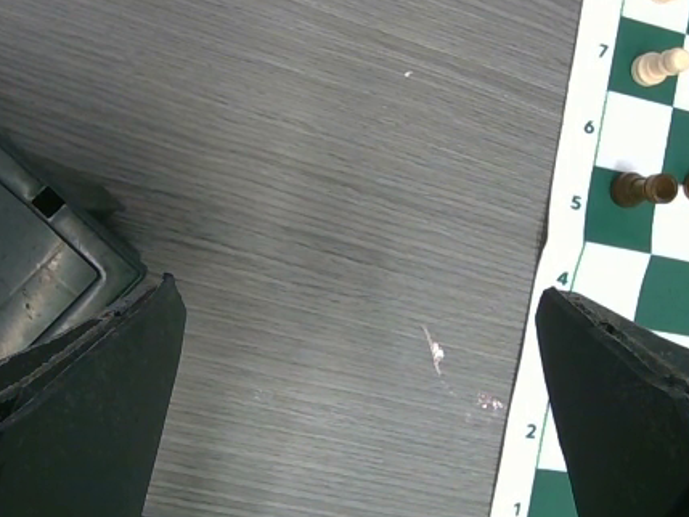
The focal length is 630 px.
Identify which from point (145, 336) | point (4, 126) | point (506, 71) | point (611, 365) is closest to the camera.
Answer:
point (611, 365)

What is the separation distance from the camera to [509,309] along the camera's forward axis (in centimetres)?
29.2

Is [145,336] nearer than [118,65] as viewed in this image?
Yes

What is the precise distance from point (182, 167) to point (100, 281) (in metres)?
0.087

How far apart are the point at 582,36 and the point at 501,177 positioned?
0.078 metres

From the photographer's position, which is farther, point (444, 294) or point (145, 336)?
point (444, 294)

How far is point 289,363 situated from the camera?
0.279m

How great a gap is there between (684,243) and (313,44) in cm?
20.3

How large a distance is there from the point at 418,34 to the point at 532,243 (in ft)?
0.358

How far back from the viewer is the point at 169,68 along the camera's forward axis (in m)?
0.262

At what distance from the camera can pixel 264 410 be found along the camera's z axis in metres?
0.279

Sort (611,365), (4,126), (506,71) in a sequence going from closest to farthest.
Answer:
(611,365) < (4,126) < (506,71)

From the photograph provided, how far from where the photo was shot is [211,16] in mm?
263

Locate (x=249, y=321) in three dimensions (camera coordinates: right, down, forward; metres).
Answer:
(-0.040, 0.027, 0.275)

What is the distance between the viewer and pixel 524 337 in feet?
0.964

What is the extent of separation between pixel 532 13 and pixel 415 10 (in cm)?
5.6

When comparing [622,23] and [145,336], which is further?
[622,23]

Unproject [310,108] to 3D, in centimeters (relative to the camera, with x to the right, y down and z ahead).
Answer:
(-1.4, -6.5, 27.2)

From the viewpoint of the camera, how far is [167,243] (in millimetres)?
268

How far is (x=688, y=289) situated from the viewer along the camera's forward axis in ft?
0.995

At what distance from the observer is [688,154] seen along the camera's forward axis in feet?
0.981

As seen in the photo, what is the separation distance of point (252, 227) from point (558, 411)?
0.168 metres

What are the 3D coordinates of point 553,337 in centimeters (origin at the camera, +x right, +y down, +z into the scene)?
(4.6, 1.8, 13.8)
